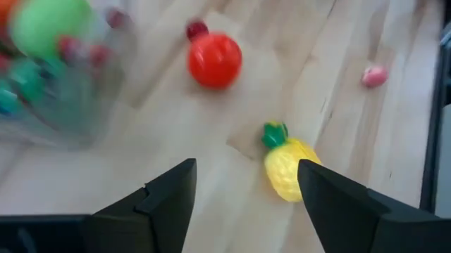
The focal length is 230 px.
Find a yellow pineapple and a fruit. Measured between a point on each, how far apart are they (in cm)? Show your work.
Yellow pineapple: at (290, 150), depth ≈ 19.9 cm
Fruit: at (215, 59), depth ≈ 20.8 cm
Gap in the image plane ≈ 10.6 cm
Depth gap = 20.8 − 19.9 = 0.9 cm
Straight-line distance = √(gap in the image plane² + depth gap²) = √(10.6² + 0.9²) = 10.6 cm
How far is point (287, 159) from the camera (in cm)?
19.6
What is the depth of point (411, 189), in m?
0.263
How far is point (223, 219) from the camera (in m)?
0.206
